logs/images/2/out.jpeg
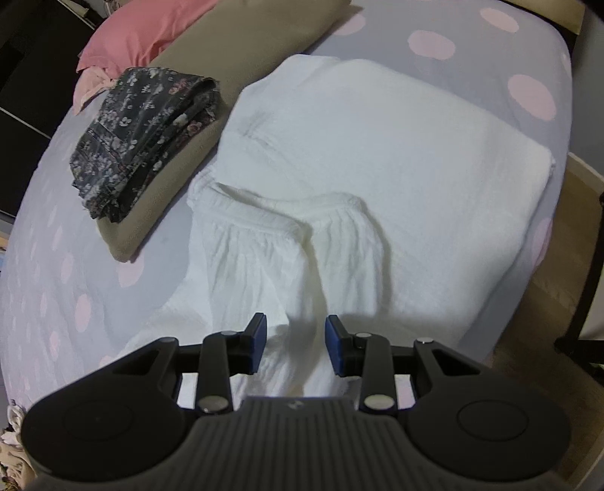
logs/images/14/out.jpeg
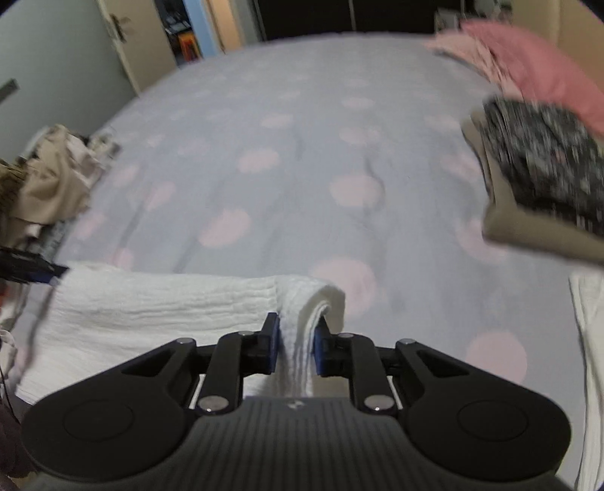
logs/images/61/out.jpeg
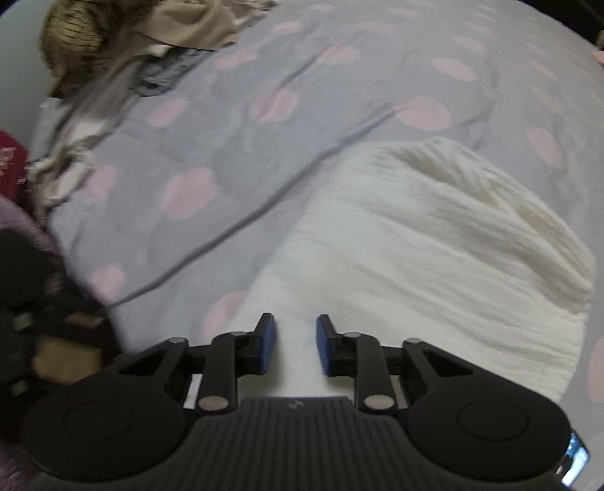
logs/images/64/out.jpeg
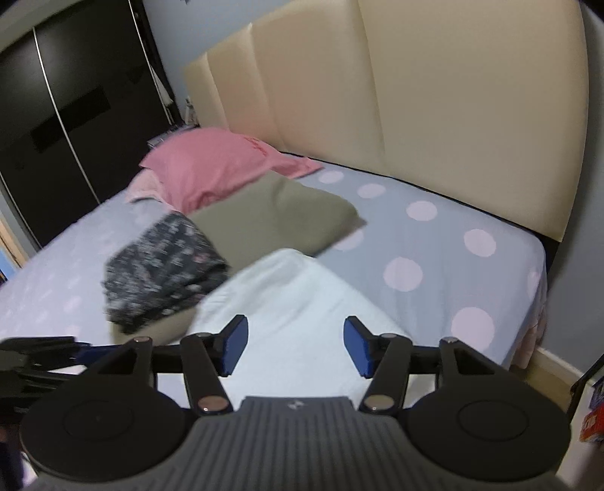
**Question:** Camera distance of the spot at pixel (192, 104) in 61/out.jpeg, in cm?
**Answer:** 34.5

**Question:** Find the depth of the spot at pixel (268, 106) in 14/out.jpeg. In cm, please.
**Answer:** 58.2

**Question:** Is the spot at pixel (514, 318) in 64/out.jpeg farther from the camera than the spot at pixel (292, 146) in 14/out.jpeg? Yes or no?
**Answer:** no

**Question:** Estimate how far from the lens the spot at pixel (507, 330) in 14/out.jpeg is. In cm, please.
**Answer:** 21.6

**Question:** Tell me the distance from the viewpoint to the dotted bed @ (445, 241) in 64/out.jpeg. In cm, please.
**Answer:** 46.4

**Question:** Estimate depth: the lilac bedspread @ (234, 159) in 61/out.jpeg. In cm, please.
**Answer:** 28.3

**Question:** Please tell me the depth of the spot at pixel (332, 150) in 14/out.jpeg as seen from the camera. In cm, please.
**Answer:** 42.9

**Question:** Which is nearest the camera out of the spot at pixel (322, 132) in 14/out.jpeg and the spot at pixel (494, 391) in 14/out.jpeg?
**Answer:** spot at pixel (494, 391) in 14/out.jpeg

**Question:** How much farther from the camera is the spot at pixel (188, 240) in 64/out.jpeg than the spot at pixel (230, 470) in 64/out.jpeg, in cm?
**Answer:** 47.9

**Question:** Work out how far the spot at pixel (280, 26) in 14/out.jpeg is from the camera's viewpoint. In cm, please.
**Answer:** 162.2

